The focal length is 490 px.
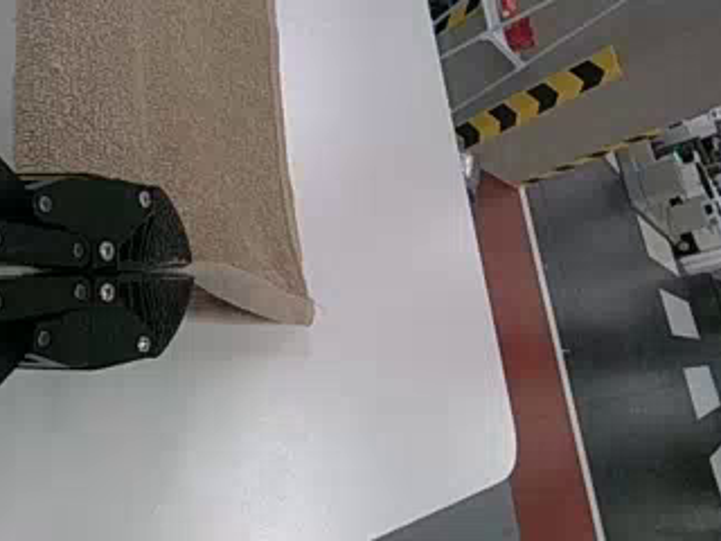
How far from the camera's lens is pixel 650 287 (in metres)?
5.34

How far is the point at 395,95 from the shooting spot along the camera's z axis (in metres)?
0.45

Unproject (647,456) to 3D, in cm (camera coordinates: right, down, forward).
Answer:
(210.7, 136.6, 358.7)

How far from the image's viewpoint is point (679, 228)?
23.934 feet

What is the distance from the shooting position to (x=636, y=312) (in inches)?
179.49

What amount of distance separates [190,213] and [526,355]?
2492 millimetres

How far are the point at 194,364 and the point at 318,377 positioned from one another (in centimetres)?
8.1

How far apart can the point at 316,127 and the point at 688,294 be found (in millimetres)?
8569

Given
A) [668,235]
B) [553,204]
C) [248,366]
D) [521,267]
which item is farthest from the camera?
[668,235]

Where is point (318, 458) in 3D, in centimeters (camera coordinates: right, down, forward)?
(-2.4, 10.6, 27.7)

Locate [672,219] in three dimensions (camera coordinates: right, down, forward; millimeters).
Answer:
(4649, -758, 7282)

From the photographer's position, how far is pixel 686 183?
20.912 ft

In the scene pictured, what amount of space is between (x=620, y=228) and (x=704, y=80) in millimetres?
3256

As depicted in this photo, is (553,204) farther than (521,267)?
Yes

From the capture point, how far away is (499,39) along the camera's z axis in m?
1.90

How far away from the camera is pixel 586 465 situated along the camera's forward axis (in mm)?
2710

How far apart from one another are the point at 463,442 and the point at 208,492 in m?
0.22

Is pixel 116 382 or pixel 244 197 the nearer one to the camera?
pixel 116 382

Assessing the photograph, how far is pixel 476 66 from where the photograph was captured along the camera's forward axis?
229.0 cm

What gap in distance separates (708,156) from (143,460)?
37.539ft

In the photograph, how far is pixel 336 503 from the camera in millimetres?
277

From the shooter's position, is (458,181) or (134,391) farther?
(458,181)

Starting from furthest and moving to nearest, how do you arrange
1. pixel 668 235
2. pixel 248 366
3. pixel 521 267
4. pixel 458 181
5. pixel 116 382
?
pixel 668 235
pixel 521 267
pixel 458 181
pixel 248 366
pixel 116 382
